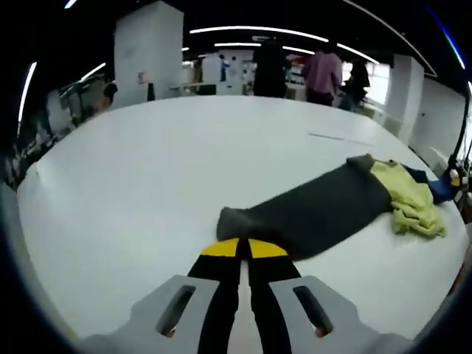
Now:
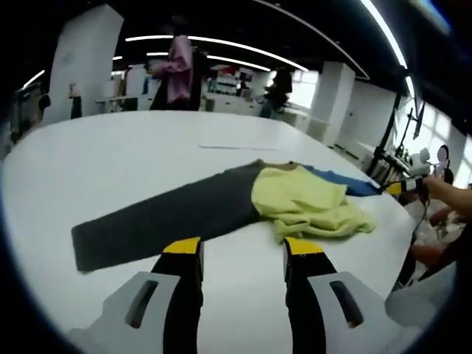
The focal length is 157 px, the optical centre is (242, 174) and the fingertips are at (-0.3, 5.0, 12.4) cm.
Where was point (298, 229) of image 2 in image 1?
[409, 223]
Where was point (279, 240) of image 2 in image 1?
[396, 230]
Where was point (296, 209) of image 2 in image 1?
[411, 203]
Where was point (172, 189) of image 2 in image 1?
[313, 178]
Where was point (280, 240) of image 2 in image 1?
[397, 229]
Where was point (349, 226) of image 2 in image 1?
[435, 227]
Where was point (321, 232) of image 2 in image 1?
[420, 229]
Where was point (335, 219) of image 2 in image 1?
[428, 218]
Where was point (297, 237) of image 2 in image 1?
[405, 230]
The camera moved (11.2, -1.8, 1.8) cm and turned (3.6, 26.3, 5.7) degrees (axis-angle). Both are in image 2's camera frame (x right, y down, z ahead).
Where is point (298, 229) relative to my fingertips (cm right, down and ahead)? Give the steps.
Same point in image 1: (409, 223)
Lens distortion: too large to triangulate
Estimated depth ~ 20.8 cm
Right of the camera ~ 8.1 cm
Down from the camera ~ 8.1 cm
Offset = (right, down, depth) - fingertips = (8.1, 8.1, 20.8) - (-0.3, 5.0, 12.4) = (8.4, 3.1, 8.4) cm
Would closing now pinch that exact spot? no
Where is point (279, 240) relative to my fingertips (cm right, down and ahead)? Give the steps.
Same point in image 1: (396, 230)
Lens distortion: too large to triangulate
Estimated depth ~ 21.9 cm
Right of the camera ~ 5.7 cm
Down from the camera ~ 10.1 cm
Offset = (right, down, depth) - fingertips = (5.7, 10.1, 21.9) - (-0.3, 5.0, 12.4) = (6.0, 5.1, 9.5) cm
Would closing now pinch that exact spot? no
